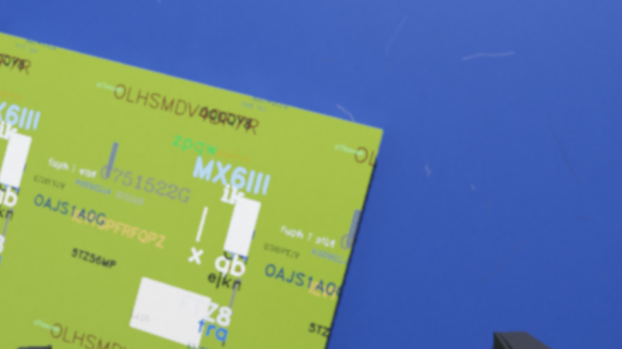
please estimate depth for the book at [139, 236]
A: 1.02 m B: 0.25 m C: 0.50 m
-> B
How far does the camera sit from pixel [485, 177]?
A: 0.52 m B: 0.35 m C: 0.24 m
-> C
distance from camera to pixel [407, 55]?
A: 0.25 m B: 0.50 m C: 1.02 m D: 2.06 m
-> A
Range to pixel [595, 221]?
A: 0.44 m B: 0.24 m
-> B
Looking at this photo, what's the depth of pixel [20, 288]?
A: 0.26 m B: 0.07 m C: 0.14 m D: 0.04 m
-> A
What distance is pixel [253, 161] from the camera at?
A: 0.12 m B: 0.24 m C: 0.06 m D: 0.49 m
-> B
